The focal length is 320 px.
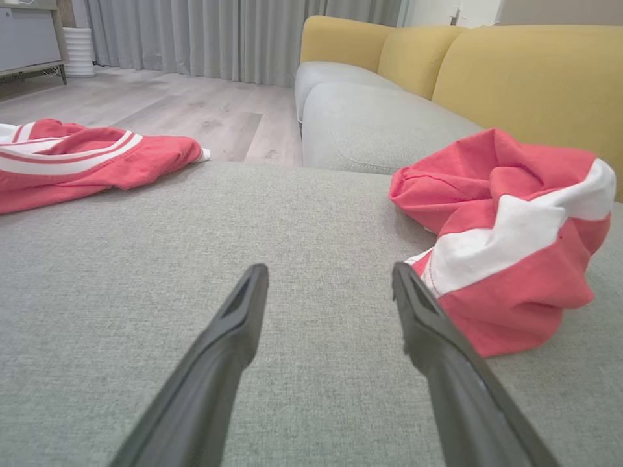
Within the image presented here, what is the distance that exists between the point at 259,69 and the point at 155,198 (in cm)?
356.1

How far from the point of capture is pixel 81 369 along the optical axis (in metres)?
0.160

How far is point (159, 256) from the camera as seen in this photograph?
0.764 ft

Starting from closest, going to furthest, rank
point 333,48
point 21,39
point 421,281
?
point 421,281, point 21,39, point 333,48

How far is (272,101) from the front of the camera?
2723 mm

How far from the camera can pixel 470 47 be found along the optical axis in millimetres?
1260

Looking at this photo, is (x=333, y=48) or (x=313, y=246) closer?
(x=313, y=246)

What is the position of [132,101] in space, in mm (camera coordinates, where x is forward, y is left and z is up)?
(2189, 1193, 881)

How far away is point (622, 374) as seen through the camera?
18.1cm

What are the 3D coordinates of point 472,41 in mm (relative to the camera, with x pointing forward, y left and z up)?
(1250, -649, 776)

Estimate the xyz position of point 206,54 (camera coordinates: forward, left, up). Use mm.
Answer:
(3321, 1063, 1822)

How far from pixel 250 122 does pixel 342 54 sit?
108.5 centimetres

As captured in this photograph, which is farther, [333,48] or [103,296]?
[333,48]

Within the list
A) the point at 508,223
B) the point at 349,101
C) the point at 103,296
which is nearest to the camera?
the point at 508,223

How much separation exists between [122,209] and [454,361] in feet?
0.980

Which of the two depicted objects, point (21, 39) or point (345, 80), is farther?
point (21, 39)

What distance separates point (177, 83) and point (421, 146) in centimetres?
291.5

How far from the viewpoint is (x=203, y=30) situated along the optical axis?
3222 mm

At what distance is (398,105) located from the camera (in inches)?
40.09

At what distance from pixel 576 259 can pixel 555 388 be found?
0.259ft

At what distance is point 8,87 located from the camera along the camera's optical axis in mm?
2152

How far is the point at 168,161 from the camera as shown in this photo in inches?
13.36

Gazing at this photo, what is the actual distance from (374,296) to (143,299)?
0.149 m
